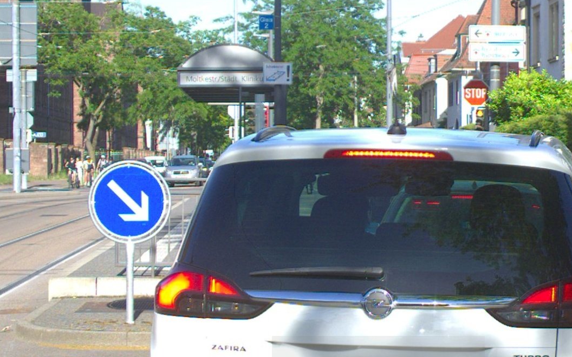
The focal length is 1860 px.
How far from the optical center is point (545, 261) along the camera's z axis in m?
6.25

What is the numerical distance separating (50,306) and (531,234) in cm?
1254

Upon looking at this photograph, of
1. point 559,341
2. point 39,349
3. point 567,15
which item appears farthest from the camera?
point 567,15

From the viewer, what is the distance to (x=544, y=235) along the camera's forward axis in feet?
20.6

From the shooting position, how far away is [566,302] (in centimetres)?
620

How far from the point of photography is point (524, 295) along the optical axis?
625 cm

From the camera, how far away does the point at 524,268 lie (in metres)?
6.19

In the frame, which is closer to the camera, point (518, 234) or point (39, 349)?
point (518, 234)

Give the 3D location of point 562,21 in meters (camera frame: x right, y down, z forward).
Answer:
(10.62, -6.01, 70.94)

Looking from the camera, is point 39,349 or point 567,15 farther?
point 567,15

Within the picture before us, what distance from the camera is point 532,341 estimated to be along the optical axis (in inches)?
244

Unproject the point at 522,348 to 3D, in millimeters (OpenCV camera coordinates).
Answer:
(789, 563, 6154)

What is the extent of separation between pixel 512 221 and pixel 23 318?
37.2ft

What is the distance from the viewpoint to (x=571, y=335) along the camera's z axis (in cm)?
621

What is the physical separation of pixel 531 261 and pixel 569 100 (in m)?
51.0

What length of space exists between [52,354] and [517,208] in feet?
28.0

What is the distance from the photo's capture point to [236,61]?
31495mm

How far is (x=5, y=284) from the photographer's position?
21977 mm

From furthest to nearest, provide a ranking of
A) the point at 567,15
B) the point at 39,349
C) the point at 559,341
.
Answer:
the point at 567,15 > the point at 39,349 > the point at 559,341

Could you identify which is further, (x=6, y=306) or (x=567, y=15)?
(x=567, y=15)

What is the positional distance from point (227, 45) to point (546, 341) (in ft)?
83.7

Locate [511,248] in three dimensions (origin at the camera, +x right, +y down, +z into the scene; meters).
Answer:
(0.76, 0.23, 6.19)

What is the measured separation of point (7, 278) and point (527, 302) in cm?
1725
